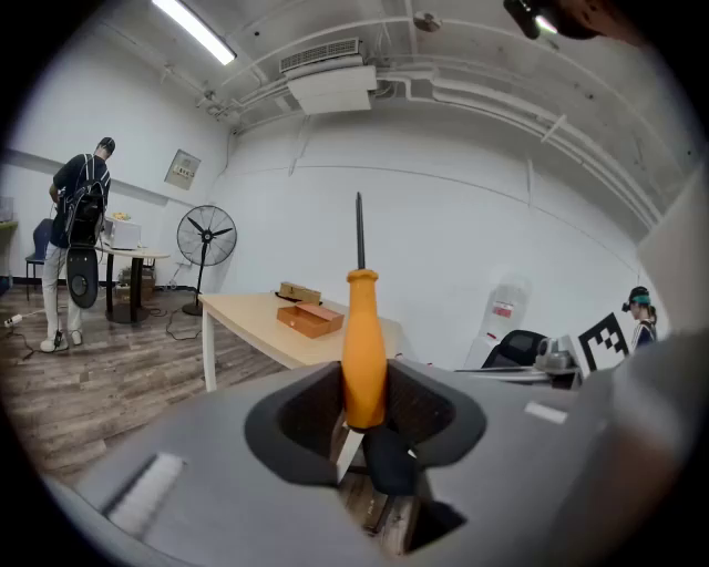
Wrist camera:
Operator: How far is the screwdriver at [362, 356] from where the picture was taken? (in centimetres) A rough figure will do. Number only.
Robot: 10
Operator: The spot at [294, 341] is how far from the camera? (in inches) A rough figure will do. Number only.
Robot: 23
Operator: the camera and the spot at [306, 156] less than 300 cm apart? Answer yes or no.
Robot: Yes.
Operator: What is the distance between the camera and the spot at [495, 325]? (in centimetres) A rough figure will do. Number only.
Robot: 99
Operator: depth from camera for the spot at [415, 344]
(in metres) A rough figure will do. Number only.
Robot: 1.30
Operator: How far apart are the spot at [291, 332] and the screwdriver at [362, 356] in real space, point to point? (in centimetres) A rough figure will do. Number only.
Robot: 65
